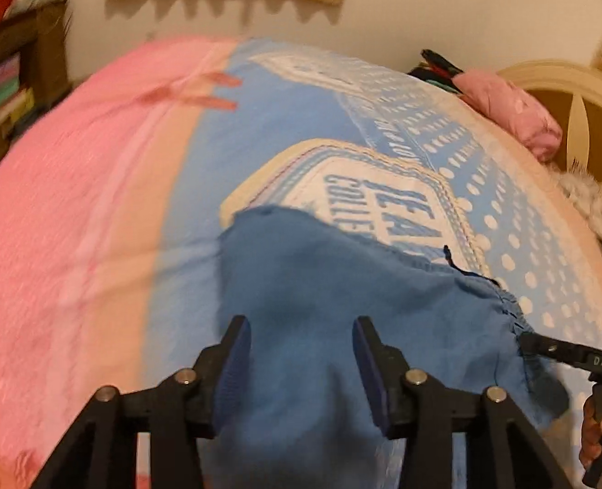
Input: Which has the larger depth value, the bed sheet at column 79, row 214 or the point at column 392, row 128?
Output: The point at column 392, row 128.
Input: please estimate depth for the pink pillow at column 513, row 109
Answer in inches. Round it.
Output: Roughly 34 in.
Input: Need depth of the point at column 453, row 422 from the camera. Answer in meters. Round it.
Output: That's 0.06 m.
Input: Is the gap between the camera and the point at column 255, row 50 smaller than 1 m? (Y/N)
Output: Y
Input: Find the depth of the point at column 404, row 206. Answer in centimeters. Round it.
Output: It's about 34 cm away.
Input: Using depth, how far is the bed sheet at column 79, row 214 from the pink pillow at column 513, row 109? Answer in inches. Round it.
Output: Around 56 in.
